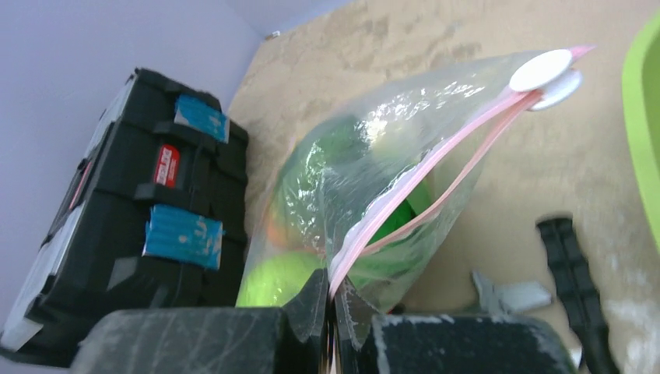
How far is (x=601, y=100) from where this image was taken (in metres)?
0.26

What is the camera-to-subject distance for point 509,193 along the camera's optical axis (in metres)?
0.27

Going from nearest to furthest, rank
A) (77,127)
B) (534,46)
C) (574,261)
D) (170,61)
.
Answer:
1. (574,261)
2. (534,46)
3. (77,127)
4. (170,61)

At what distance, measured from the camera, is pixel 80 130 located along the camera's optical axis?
62.9 centimetres

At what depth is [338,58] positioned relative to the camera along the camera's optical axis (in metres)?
0.55

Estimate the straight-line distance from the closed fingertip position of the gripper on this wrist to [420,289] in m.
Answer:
0.17

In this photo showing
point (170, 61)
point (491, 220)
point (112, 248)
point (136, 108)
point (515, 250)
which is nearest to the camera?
point (515, 250)

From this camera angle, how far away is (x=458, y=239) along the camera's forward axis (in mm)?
285

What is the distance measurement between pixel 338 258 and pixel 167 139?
17.07 inches

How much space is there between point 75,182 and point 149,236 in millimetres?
226

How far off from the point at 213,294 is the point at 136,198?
141 mm

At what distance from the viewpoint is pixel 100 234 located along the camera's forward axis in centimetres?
34.3

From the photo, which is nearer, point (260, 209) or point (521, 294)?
point (521, 294)

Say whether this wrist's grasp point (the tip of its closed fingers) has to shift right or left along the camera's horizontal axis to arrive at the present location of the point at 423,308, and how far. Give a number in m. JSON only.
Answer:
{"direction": "right", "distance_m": 0.074}

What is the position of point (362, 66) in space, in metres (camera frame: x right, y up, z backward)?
(0.038, 0.181, -0.492)

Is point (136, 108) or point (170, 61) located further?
point (170, 61)

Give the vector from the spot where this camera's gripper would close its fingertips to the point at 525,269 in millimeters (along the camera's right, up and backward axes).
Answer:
(139, -20, -95)

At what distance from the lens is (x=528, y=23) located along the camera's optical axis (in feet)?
1.08

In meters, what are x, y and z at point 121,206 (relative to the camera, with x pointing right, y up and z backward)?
(-0.238, -0.017, -0.373)

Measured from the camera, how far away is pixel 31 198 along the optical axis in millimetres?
592

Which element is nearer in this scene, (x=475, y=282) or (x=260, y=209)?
(x=475, y=282)

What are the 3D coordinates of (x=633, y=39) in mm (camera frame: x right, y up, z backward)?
(229, 117, -258)

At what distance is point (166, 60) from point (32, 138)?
0.28 metres

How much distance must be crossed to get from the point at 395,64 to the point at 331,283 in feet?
1.28

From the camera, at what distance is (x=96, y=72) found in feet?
2.10

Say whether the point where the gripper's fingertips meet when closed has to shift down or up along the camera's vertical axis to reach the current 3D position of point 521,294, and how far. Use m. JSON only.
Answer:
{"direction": "down", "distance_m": 0.034}

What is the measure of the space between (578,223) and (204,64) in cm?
78.2
